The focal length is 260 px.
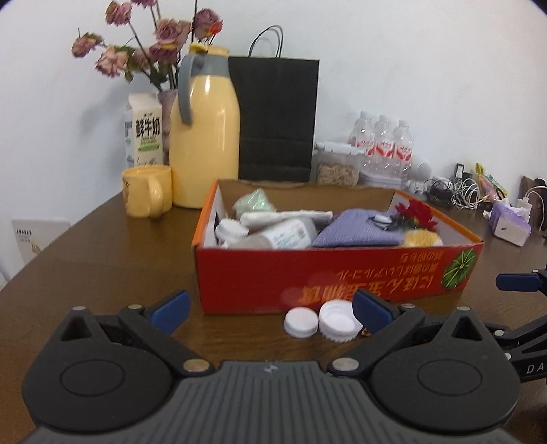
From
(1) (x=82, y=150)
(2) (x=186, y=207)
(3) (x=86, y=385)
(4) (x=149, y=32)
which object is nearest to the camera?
(3) (x=86, y=385)

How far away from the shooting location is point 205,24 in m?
0.38

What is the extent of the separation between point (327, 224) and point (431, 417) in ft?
0.93

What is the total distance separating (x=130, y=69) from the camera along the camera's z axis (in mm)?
418

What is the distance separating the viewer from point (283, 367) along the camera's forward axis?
0.194ft

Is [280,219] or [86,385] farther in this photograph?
[280,219]

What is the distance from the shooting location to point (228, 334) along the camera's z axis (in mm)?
200

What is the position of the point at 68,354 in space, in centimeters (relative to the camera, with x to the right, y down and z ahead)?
(-5.9, 3.7, 4.9)

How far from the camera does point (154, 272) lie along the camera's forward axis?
0.895ft

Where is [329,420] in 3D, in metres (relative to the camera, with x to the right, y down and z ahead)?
(0.012, 0.039, 0.040)

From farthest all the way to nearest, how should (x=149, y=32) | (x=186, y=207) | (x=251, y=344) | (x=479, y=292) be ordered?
(x=149, y=32) > (x=186, y=207) > (x=479, y=292) > (x=251, y=344)

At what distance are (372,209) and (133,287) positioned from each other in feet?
1.34

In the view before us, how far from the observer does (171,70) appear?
47.1 cm

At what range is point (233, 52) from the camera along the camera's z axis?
56.3 cm

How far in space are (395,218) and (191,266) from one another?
0.836 ft

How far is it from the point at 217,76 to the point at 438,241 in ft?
1.45

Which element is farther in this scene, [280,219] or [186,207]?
[186,207]

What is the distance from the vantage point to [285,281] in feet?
0.68

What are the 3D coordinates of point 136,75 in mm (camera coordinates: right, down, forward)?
(-393, -441, 565)

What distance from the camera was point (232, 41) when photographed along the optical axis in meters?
0.55

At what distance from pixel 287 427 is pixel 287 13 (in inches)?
31.41

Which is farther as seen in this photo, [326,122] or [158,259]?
[326,122]

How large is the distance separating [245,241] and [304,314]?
0.294 ft
